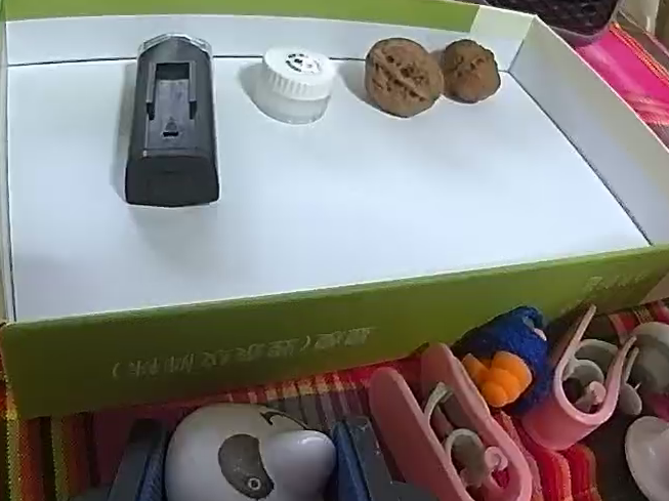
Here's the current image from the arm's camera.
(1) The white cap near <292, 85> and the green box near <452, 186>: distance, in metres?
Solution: around 0.067 metres
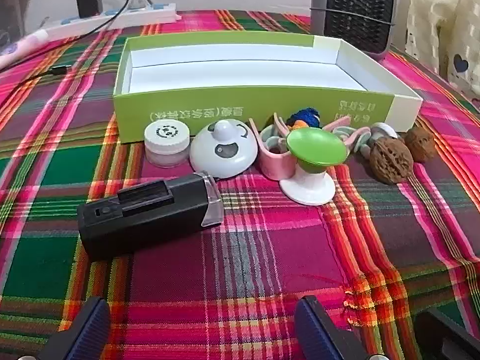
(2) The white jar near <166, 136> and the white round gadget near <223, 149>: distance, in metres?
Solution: around 0.035 metres
